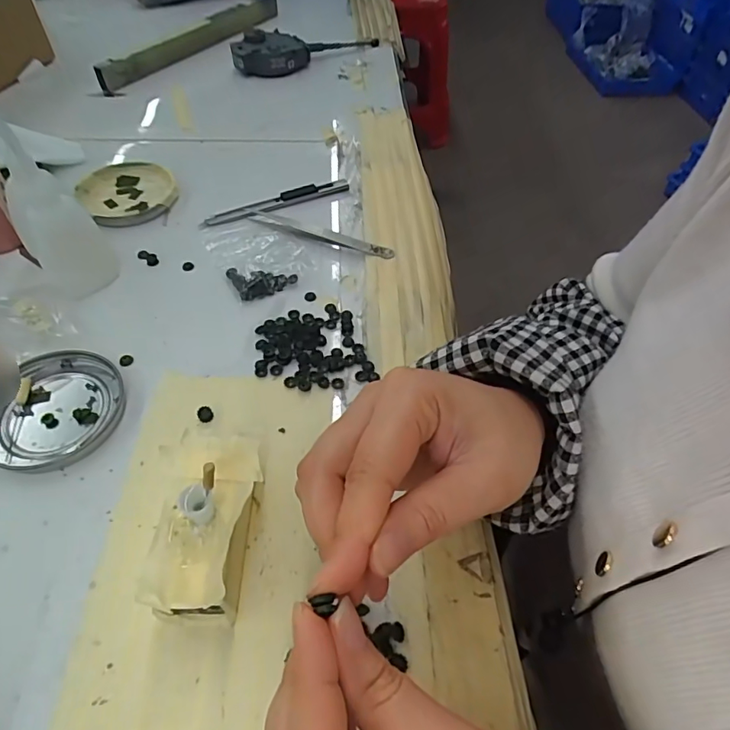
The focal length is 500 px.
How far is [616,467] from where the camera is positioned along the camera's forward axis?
0.703 feet

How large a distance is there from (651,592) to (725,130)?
19.5cm

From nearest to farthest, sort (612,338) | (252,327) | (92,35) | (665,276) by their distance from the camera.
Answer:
(665,276) → (612,338) → (252,327) → (92,35)

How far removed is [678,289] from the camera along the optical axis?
0.23 m

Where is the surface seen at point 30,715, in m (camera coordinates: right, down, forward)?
(-0.139, 0.146, 0.207)

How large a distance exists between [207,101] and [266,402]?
49.3 cm

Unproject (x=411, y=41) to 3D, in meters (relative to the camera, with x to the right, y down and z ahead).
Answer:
(0.172, -1.206, 1.849)

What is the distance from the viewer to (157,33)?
0.75 meters

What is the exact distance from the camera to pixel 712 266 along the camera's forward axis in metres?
0.21

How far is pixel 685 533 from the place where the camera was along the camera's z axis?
0.575 feet

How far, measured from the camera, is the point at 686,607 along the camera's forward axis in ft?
0.56

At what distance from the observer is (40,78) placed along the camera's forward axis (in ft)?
1.83

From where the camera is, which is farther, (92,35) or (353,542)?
(92,35)

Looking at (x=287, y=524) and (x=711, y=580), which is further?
(x=287, y=524)

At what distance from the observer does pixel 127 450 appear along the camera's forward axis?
0.28m

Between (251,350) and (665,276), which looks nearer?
(665,276)

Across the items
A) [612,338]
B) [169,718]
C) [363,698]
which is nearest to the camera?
[363,698]

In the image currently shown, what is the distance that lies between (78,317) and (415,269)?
0.24m

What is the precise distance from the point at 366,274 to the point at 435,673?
0.26m

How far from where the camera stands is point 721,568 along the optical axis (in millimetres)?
165

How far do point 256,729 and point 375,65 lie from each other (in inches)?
26.35

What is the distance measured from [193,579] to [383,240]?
27.1 centimetres

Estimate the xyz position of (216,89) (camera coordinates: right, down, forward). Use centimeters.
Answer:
(-18.3, -33.9, 61.0)
